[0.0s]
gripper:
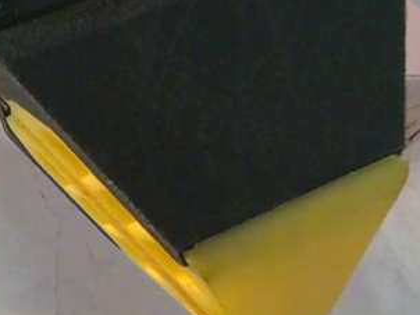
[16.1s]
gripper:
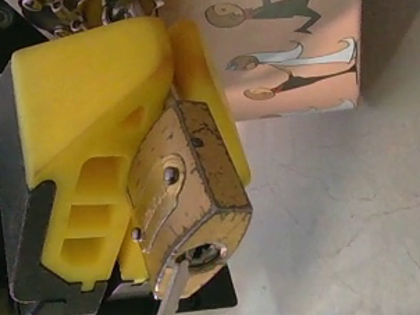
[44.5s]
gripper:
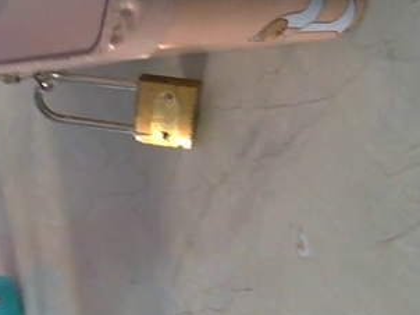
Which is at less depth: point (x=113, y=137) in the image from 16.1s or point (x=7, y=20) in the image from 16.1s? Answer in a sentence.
It looks like point (x=113, y=137) in the image from 16.1s is nearer.
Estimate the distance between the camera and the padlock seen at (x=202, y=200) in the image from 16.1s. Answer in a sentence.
It's roughly 91 millimetres from the lens.
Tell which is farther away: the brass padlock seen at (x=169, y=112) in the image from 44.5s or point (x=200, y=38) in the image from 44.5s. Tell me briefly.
the brass padlock seen at (x=169, y=112) in the image from 44.5s
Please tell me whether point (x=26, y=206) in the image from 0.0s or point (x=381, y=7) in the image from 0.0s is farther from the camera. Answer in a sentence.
Point (x=26, y=206) in the image from 0.0s is the farther one.
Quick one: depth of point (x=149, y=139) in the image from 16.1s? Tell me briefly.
108 millimetres or so.
